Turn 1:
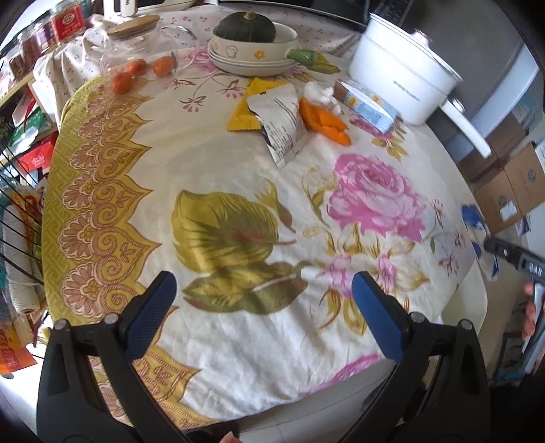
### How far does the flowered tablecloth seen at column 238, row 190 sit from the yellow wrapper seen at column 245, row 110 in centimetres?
11.2 cm.

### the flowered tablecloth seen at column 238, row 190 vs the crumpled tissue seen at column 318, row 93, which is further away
The crumpled tissue.

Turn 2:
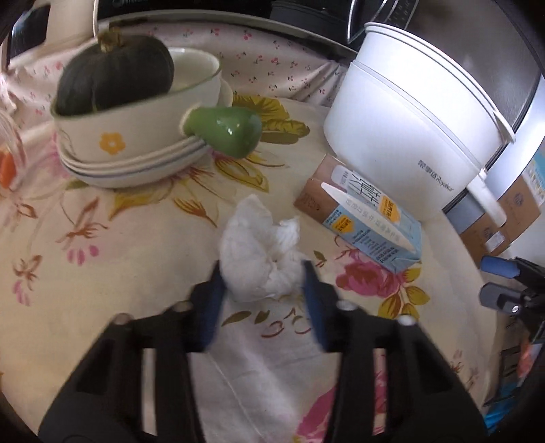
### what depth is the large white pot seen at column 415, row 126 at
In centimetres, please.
13.7 cm.

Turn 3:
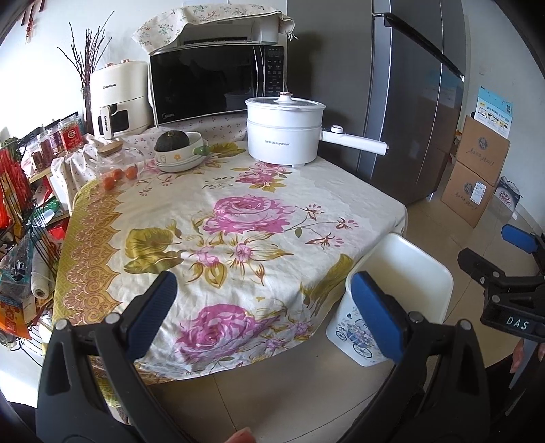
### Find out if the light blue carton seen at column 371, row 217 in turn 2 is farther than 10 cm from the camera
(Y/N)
Y.

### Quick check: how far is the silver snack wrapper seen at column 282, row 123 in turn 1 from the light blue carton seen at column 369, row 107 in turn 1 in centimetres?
18.1 cm.

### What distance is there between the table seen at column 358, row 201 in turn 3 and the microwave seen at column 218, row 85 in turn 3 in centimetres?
53.8 cm.

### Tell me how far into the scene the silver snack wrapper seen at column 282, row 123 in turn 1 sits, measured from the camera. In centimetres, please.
22.2 cm.

